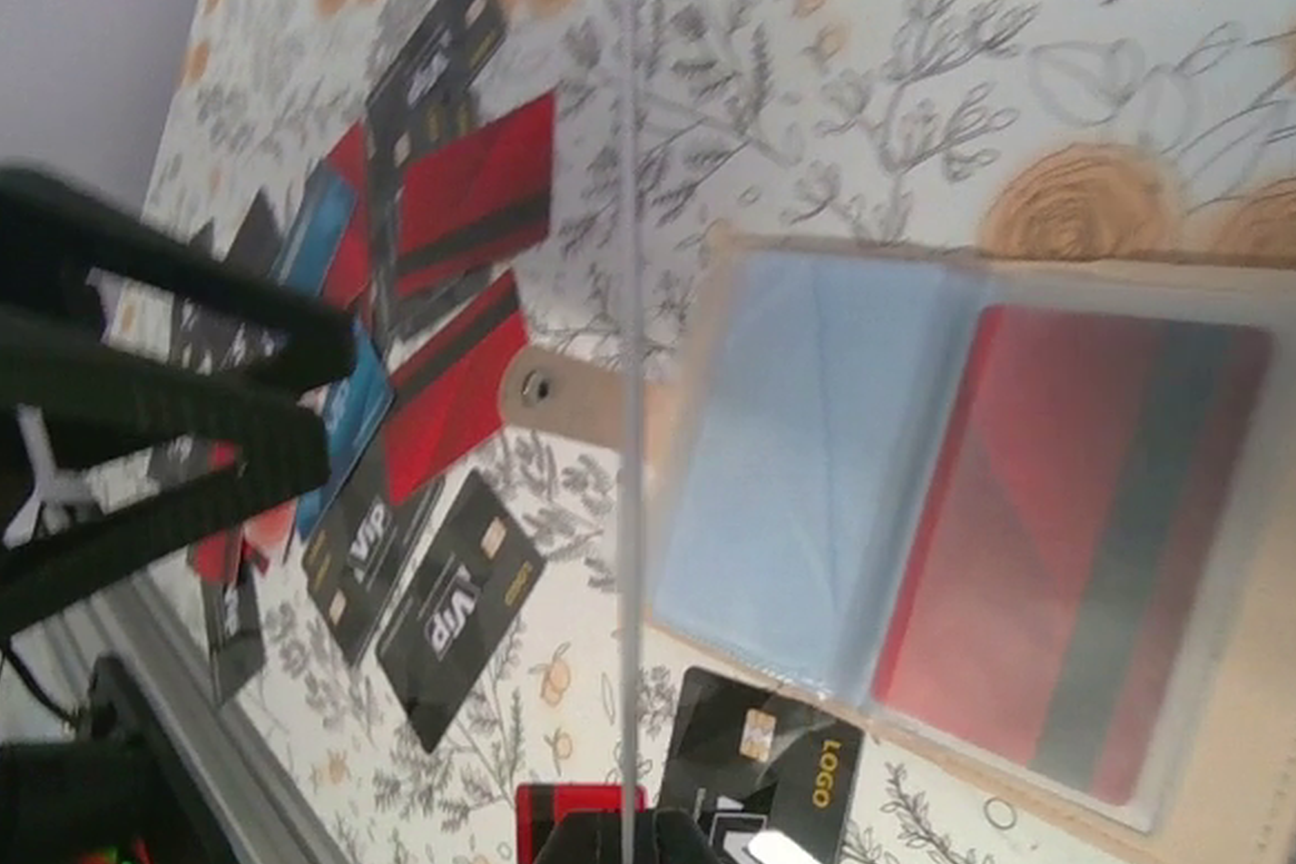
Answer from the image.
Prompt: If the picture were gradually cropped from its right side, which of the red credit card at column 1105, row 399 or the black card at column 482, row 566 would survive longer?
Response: the black card

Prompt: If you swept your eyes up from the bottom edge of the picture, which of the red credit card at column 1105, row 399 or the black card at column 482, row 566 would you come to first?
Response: the black card

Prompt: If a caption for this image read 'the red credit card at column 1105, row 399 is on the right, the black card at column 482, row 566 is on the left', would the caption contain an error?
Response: no

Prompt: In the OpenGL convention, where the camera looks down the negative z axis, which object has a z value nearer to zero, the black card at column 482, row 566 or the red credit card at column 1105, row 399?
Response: the red credit card

